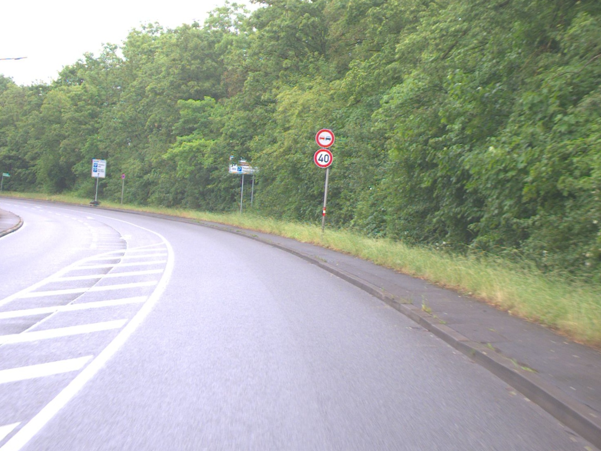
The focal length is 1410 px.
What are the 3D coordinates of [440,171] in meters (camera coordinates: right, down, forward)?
(3.54, -1.34, 35.63)

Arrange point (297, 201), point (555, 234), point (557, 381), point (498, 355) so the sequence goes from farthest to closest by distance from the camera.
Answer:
point (297, 201)
point (555, 234)
point (498, 355)
point (557, 381)

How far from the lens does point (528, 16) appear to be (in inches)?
1036

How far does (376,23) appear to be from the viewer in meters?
55.2

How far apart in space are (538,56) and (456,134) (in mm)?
2473

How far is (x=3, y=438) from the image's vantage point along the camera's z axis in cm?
899

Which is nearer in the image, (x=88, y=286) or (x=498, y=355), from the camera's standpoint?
(x=498, y=355)

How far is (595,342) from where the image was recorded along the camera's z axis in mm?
14603

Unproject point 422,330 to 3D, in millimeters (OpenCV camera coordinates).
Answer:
(1481, 1261, 17146)

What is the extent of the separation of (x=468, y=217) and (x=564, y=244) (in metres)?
9.97

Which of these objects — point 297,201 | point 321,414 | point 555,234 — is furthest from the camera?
point 297,201

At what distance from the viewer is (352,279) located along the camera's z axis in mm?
27378

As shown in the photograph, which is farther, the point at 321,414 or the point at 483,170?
the point at 483,170

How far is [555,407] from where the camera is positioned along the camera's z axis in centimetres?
1023

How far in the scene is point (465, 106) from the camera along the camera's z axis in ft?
92.9

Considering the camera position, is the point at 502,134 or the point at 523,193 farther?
the point at 502,134

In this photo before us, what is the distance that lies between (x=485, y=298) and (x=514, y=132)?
5577 millimetres

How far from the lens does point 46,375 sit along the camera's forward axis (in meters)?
12.3

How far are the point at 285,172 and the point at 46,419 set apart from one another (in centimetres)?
6162

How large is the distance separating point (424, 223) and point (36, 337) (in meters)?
25.3

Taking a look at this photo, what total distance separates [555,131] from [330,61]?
41.4m

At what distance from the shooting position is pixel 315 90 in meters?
65.1

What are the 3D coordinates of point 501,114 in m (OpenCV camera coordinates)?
(4.00, -2.19, 28.04)
